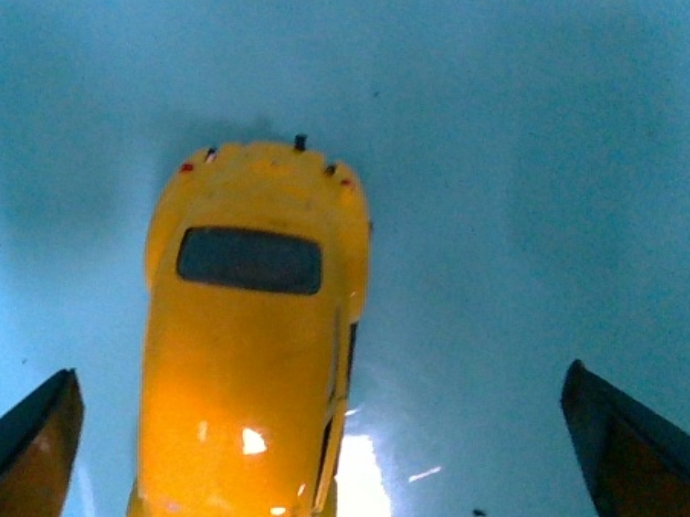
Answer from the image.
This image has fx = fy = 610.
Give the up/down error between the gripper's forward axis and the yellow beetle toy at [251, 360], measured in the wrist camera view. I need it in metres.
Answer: About 0.005 meters up.
